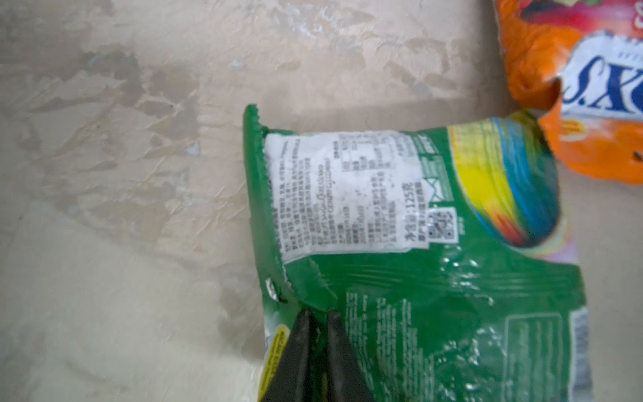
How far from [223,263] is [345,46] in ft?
0.450

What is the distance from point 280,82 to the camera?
0.134 m

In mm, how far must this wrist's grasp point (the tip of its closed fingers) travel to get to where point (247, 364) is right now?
44

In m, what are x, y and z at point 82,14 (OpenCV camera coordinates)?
(-0.146, -0.106, 0.140)

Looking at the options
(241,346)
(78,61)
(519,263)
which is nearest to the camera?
(519,263)

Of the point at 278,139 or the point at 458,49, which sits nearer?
the point at 278,139

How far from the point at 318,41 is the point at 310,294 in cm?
13.5

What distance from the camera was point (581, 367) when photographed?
0.267 ft

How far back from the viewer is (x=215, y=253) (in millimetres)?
117

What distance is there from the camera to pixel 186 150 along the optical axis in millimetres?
126

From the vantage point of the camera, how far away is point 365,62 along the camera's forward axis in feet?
0.448

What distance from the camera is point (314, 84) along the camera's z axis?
13.4cm

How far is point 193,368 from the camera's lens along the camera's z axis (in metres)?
0.109

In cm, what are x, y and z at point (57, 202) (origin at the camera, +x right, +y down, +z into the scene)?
(-13.9, 0.2, 12.1)

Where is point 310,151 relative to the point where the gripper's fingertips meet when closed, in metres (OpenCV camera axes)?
(-0.002, -0.069, 0.000)

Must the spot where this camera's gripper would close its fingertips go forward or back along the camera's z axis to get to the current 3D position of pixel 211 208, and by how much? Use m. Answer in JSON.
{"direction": "forward", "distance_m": 0.027}

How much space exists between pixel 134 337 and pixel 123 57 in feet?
0.484

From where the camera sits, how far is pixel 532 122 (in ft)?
0.343

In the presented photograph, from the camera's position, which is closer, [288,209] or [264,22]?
[288,209]

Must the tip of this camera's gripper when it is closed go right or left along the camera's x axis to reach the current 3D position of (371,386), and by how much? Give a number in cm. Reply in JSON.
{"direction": "right", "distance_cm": 2.1}

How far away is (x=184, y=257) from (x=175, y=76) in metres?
0.099

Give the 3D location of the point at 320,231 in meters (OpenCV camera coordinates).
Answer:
(0.001, 0.012, 0.088)

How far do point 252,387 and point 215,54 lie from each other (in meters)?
0.171

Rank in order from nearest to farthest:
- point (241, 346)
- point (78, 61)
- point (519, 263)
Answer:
point (519, 263)
point (241, 346)
point (78, 61)

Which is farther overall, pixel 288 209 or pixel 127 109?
pixel 127 109

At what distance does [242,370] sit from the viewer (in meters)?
0.109
